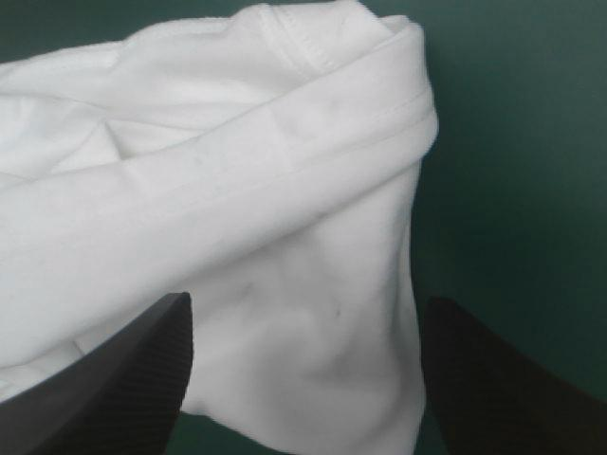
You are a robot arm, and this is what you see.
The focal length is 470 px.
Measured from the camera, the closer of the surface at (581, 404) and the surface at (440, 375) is the surface at (581, 404).
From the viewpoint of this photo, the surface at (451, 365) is 10.2 cm away.
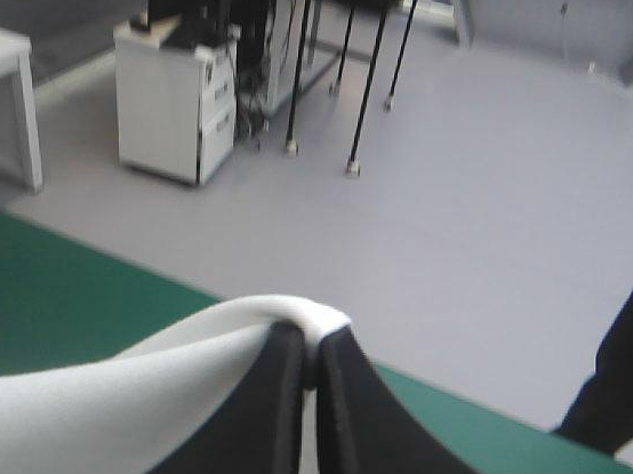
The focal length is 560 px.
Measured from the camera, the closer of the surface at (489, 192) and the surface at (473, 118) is the surface at (489, 192).
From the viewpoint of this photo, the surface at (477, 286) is 228.7 cm away.
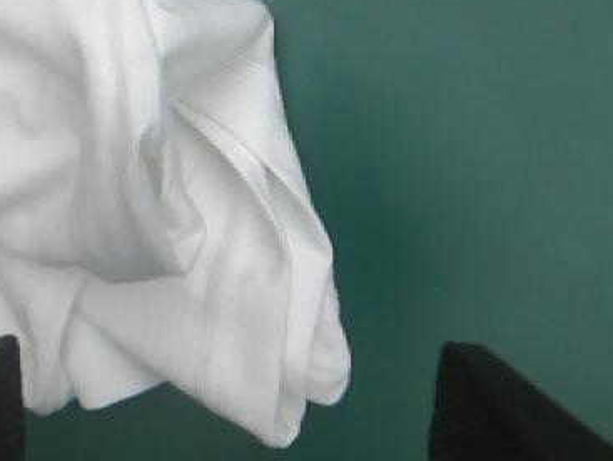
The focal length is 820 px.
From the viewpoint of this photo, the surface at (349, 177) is 24.2 cm away.
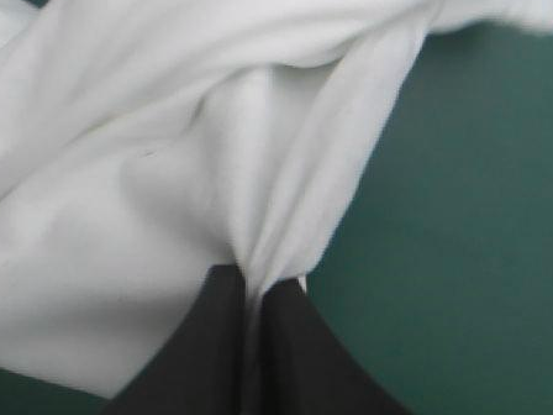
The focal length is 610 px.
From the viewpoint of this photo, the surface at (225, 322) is 9.6 cm away.
